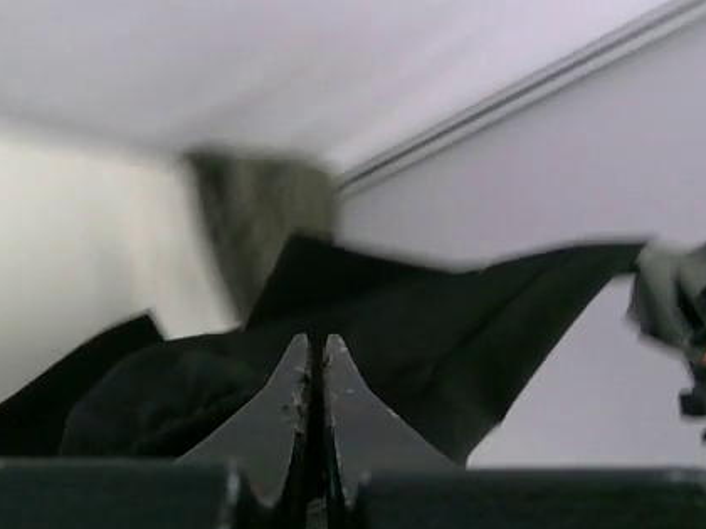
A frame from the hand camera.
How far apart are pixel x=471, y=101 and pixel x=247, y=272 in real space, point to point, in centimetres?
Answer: around 38.2 cm
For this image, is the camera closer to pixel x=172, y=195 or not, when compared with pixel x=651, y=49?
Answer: yes
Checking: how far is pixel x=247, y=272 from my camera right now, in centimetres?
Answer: around 69.6 cm
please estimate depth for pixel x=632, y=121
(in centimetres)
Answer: around 81.5 cm
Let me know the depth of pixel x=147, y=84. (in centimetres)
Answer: around 56.7 cm
